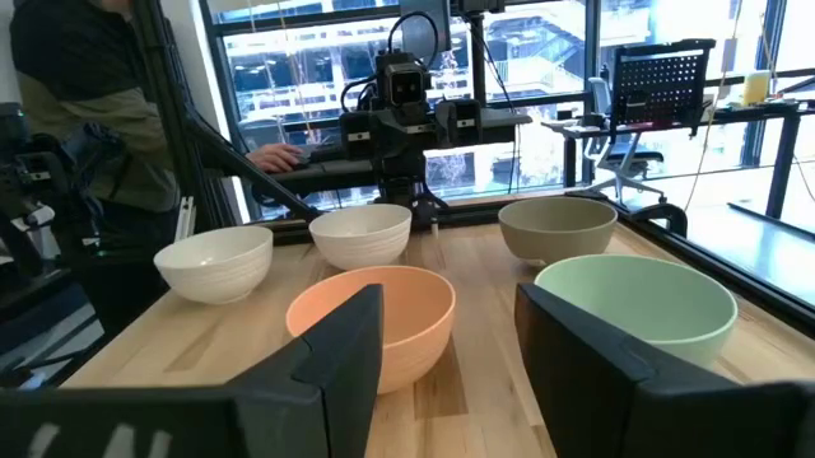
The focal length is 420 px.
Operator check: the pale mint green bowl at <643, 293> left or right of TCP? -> right
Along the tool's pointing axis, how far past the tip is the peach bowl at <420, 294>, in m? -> approximately 0.271 m
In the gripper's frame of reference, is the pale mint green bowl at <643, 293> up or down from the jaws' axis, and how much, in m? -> down 0.139 m
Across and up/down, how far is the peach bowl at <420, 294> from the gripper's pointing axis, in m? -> left 0.005 m, down 0.151 m
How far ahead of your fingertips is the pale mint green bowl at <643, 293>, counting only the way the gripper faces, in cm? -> approximately 25.1 cm
